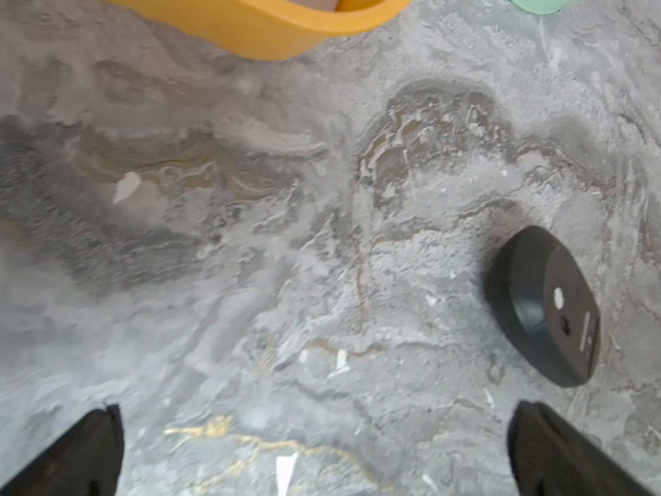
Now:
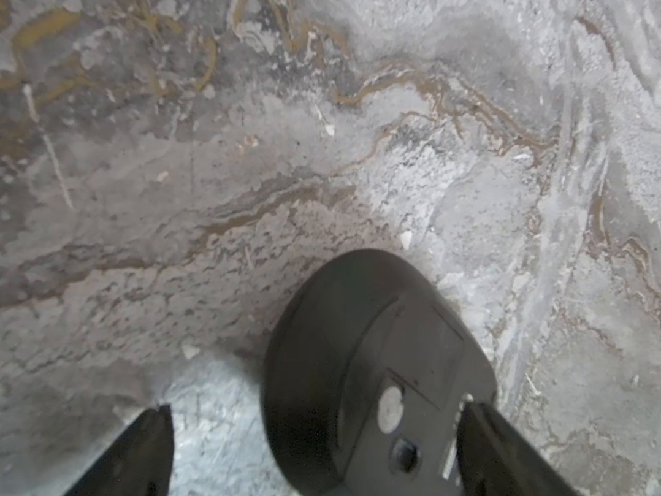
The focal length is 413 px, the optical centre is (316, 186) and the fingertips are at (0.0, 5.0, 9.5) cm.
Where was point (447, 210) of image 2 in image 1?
[559, 220]
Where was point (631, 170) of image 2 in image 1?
out of view
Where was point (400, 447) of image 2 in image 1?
[562, 319]
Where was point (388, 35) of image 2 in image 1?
[527, 127]
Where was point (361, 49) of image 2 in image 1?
[516, 133]
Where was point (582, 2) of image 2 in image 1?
[622, 105]
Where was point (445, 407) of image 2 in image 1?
[579, 310]
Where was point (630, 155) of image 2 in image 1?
out of view
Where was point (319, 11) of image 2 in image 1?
[498, 117]
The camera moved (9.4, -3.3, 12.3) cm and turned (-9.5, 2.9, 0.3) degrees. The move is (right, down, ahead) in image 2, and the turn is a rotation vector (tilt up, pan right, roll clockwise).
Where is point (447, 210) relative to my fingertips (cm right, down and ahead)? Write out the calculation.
Same point in image 1: (559, 220)
Lens distortion: small
With the camera's turn undone = (559, 220) rotated by (9.5, -2.9, -0.3) degrees = (532, 150)
Disparity in x = 532 - 447 = 85 px
Pixels from centre = 532 - 316 = 216 px
Depth = (focal length * move right - pixels from centre * move ahead) / disparity = (413 * 9.4 - 216 * 12.3) / 85 = (3882.2 - 2656.8) / 85 = 1225.4 / 85 = 14.4 cm
Right of the camera = (x - centre x) * depth / focal length = (447 - 316) * 14.4 / 413 = 4.6 cm
Down from the camera = (y - centre y) * depth / focal length = (210 - 186) * 14.4 / 413 = 0.8 cm
From the fingertips = (right, down, depth) - fingertips = (4.6, 0.8, 14.4) - (0.0, 5.0, 9.5) = (4.6, -4.2, 4.9) cm
Would closing now pinch that exact spot? no
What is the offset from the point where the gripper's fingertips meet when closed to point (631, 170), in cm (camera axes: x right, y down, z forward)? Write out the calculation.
Same point in image 1: out of view, so can't triangulate
Estimated depth: about 20.8 cm
Right of the camera = (x - centre x) * depth / focal length = (631 - 316) * 20.8 / 413 = 15.9 cm
Down from the camera = (y - centre y) * depth / focal length = (170 - 186) * 20.8 / 413 = -0.8 cm
From the fingertips = (right, down, depth) - fingertips = (15.9, -0.8, 20.8) - (0.0, 5.0, 9.5) = (15.9, -5.8, 11.3) cm
Would closing now pinch that exact spot? no
